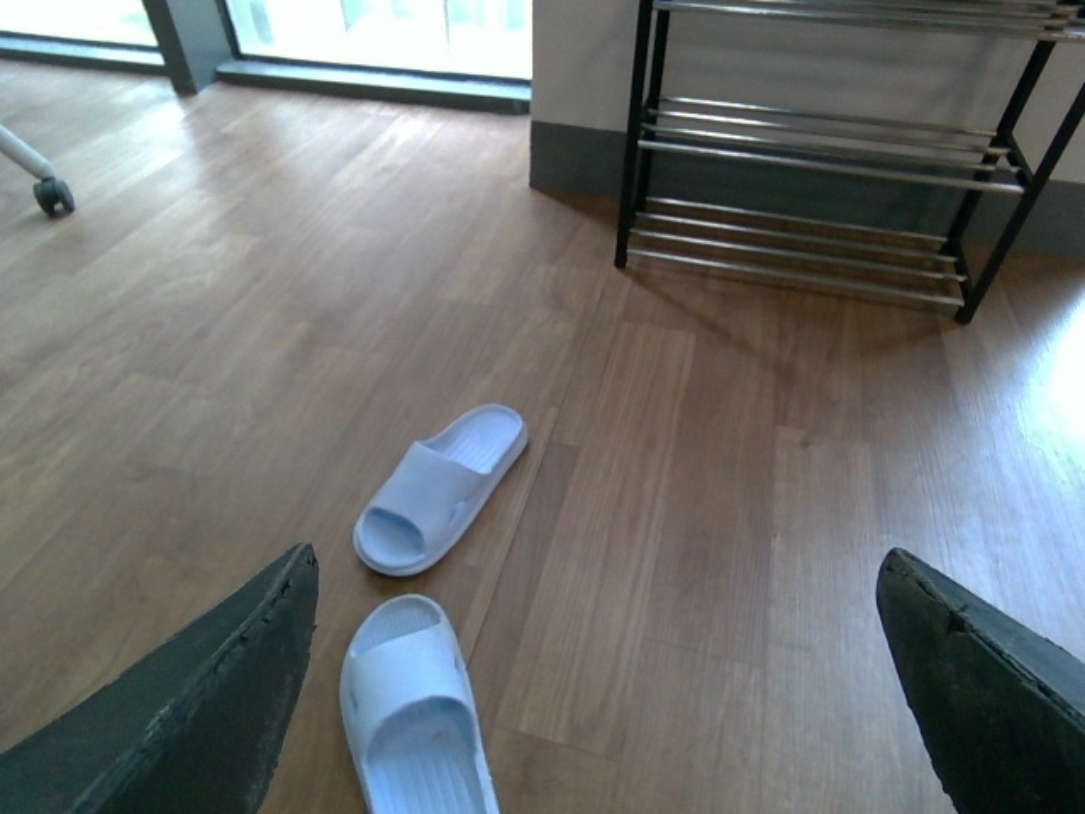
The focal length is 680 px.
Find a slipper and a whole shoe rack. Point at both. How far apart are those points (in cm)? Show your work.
Slipper: pixel (404, 687), depth ≈ 55.2 cm
Whole shoe rack: pixel (977, 161), depth ≈ 103.3 cm
Difference in the image plane ≈ 99.7 cm
Depth difference = 103.3 − 55.2 = 48.1 cm
Total distance = √(difference in the image plane² + depth difference²) = √(99.7² + 48.1²) = 110.7 cm
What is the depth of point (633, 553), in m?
0.680
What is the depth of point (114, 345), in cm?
89.4
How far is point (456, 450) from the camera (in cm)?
74.4
